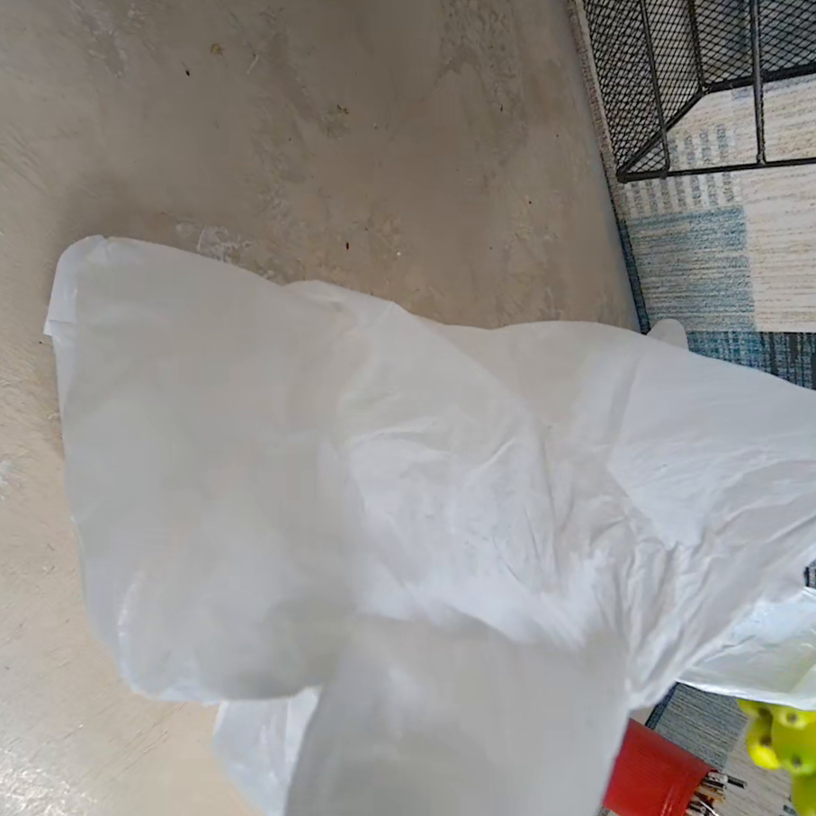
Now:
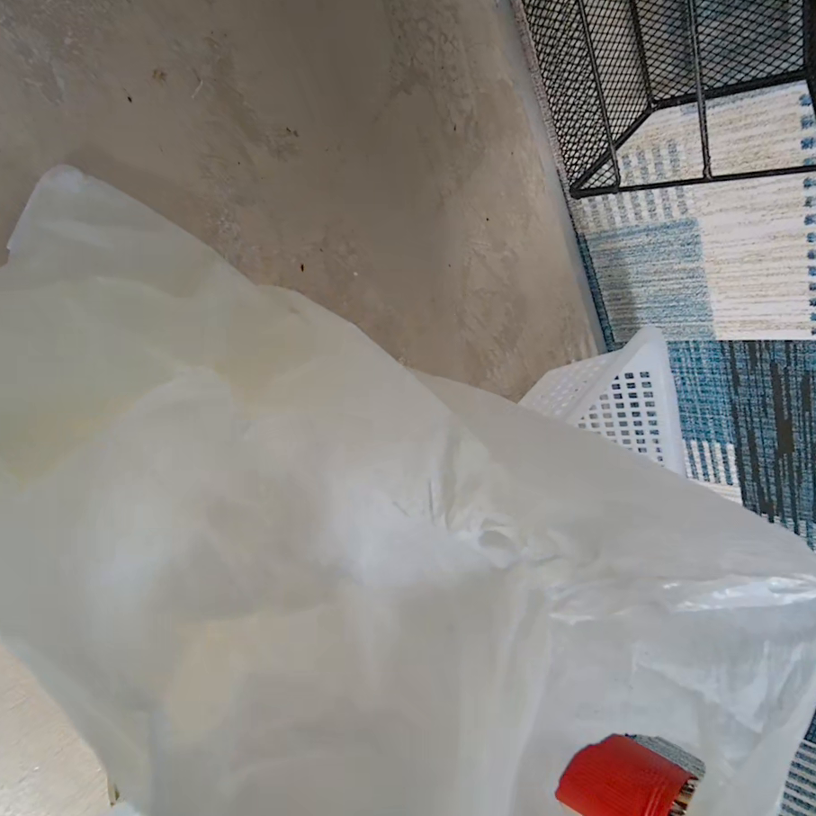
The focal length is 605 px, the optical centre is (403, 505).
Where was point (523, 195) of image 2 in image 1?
[566, 179]
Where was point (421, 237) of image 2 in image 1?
[464, 218]
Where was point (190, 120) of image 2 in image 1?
[245, 95]
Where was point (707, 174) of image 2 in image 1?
[760, 159]
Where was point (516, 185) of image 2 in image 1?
[560, 168]
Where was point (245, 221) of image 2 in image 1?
[294, 198]
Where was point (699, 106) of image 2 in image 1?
[755, 90]
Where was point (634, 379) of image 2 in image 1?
hidden
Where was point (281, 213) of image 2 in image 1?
[329, 191]
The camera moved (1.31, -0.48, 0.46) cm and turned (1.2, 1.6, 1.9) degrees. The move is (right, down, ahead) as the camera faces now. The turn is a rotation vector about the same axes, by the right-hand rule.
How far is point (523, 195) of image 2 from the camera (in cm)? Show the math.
Same point in image 1: (566, 179)
Lens distortion: small, but non-square pixels can throw off triangulation
Depth ≈ 53.9 cm
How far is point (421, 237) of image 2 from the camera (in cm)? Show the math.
Same point in image 1: (464, 218)
Lens distortion: small, but non-square pixels can throw off triangulation
Depth ≈ 47.0 cm
